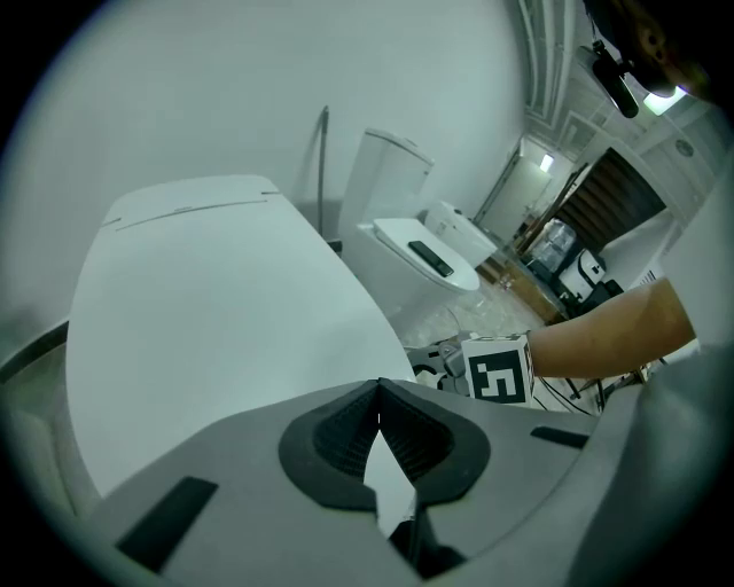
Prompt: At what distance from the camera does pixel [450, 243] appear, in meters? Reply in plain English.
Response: From the lens, pixel [450, 243] is about 1.408 meters away.

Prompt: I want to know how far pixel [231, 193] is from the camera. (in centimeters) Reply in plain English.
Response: Seen from the camera, pixel [231, 193] lies at a depth of 29.6 centimeters.

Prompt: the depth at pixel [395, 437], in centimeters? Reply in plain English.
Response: Pixel [395, 437] lies at roughly 8.4 centimeters from the camera.

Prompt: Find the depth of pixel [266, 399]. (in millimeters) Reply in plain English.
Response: From where the picture was taken, pixel [266, 399] is about 133 millimeters away.

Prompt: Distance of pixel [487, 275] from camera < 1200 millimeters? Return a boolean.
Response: False

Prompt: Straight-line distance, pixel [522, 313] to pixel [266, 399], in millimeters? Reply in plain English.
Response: Pixel [522, 313] and pixel [266, 399] are 2781 millimeters apart.

